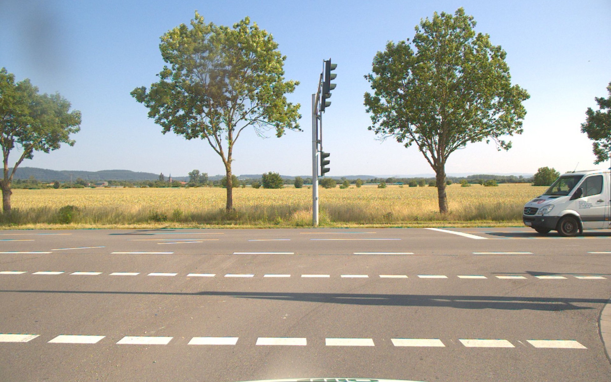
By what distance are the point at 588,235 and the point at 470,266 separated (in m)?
10.1

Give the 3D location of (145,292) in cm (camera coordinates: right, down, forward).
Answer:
(-243, 147, 757)

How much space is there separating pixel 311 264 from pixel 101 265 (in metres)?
4.29

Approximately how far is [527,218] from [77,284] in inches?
636

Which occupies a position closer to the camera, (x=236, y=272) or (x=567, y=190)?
(x=236, y=272)

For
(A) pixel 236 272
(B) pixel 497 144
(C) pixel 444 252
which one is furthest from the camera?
(B) pixel 497 144

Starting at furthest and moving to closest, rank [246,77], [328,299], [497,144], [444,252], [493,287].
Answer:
[246,77], [497,144], [444,252], [493,287], [328,299]

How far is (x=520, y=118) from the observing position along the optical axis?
103ft

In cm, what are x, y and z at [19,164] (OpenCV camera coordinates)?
(-1937, -149, 3421)

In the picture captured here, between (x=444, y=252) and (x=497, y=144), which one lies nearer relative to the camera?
(x=444, y=252)

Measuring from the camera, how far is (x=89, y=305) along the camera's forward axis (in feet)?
22.1

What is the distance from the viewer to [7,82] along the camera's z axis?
31828mm

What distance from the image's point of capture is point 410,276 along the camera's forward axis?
9.12 metres

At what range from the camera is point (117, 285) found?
834 centimetres

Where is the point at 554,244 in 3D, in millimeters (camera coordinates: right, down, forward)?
(7077, 1555, 14927)

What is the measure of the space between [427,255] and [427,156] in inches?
907

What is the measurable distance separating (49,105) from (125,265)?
91.1ft

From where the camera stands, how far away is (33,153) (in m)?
36.4

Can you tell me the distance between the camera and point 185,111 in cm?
3602

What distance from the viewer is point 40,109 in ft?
107

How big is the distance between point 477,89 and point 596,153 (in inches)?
487

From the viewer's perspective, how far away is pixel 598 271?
32.0ft

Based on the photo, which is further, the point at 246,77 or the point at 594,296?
the point at 246,77
